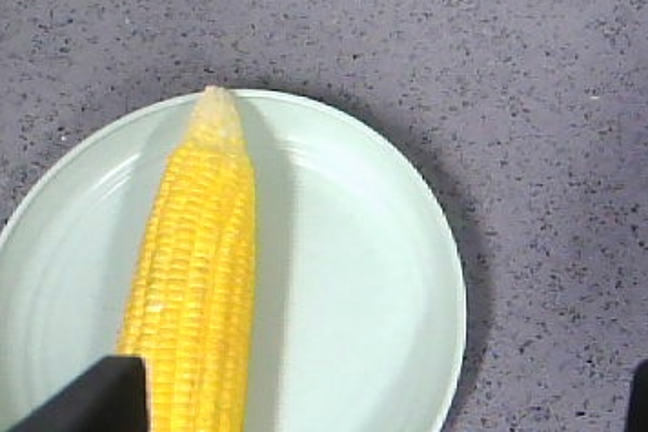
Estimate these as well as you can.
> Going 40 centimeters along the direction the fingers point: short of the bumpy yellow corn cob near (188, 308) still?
No
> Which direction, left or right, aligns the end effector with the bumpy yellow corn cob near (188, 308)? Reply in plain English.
Compared with the jaws, the bumpy yellow corn cob near (188, 308) is off to the left.
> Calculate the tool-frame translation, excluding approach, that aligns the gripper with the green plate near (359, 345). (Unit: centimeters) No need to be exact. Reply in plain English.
The in-plane displacement from the gripper axis to the green plate near (359, 345) amounts to 1 centimeter left and 11 centimeters down.
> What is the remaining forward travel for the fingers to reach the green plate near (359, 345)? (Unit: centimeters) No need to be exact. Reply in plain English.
In the pointing direction, the distance still to close between the jaws and the green plate near (359, 345) is 21 centimeters.
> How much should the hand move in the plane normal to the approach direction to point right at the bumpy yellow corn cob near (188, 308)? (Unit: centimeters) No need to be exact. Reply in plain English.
The sideways and vertical offset from the gripper's axis to the bumpy yellow corn cob near (188, 308) is 7 centimeters left and 8 centimeters down.
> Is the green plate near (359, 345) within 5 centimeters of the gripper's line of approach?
No
